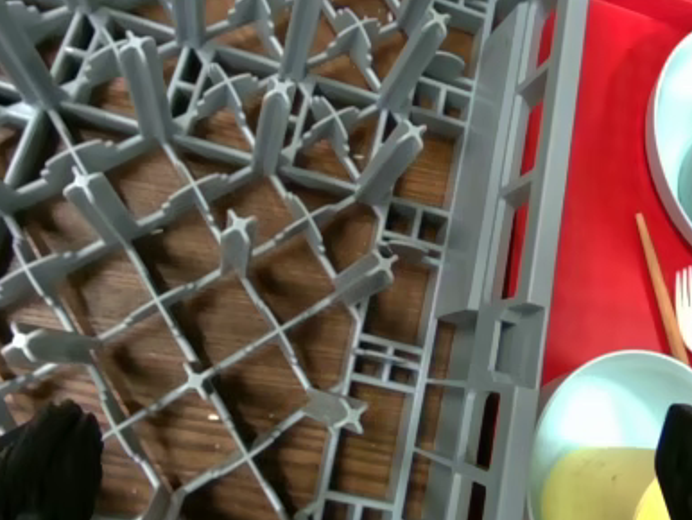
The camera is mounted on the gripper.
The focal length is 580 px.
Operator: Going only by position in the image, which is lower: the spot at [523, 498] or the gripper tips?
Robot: the spot at [523, 498]
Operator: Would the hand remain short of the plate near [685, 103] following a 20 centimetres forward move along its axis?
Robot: yes
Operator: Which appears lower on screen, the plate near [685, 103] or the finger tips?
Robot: the finger tips
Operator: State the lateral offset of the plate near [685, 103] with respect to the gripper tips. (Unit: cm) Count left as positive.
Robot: -19.4
